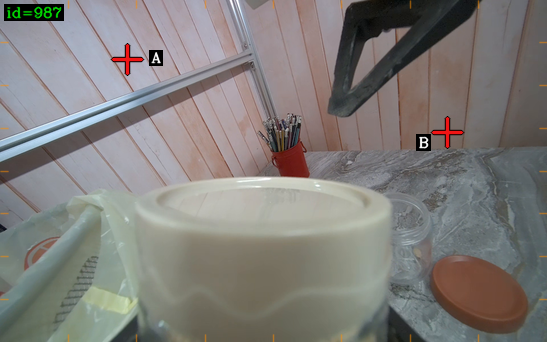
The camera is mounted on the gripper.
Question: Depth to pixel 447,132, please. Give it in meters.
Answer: About 0.504m

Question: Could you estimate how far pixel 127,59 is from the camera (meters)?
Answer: About 0.462m

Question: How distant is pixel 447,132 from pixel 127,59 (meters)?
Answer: About 0.828m

